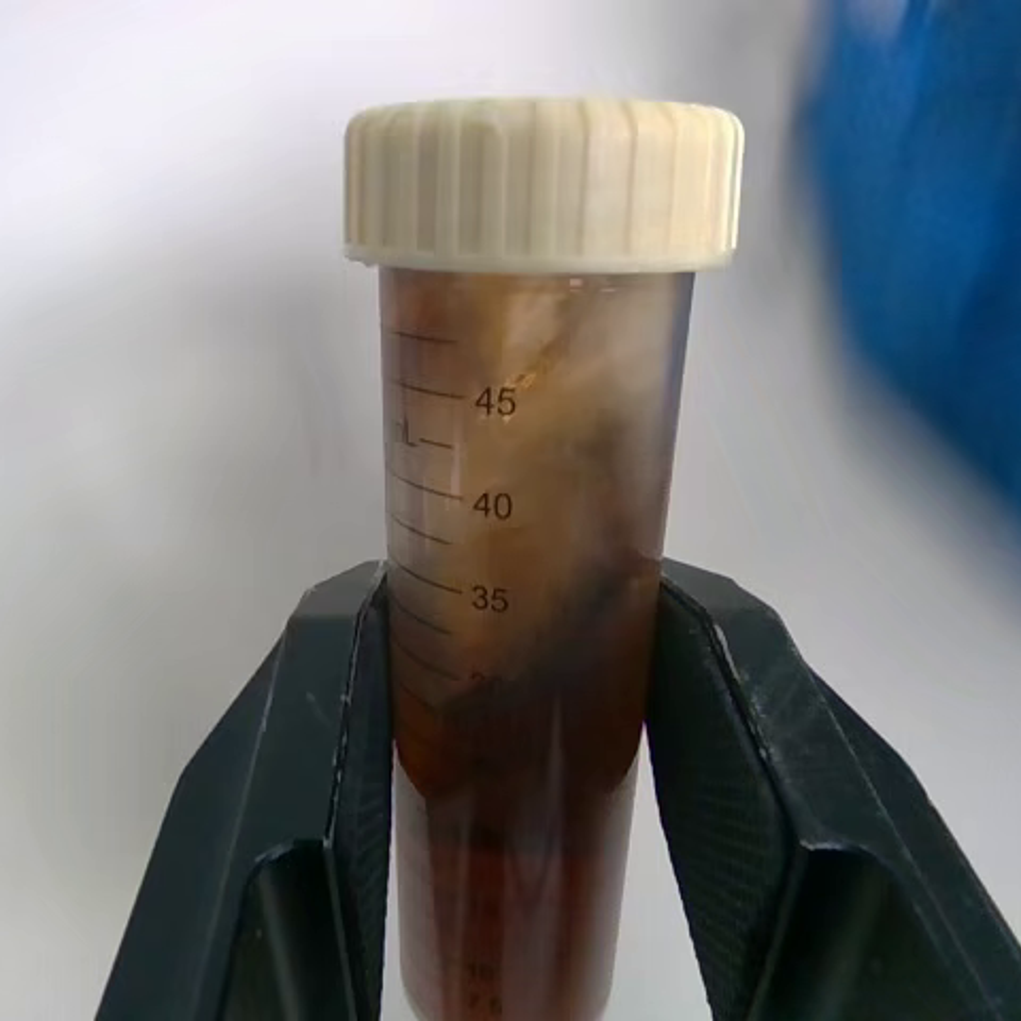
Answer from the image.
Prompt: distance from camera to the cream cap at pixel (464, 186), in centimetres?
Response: It's roughly 6.4 centimetres from the lens.

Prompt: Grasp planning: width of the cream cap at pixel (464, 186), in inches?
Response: 0.5 inches, roughly.

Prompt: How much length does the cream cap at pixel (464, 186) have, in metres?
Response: Looks like 0.033 metres.

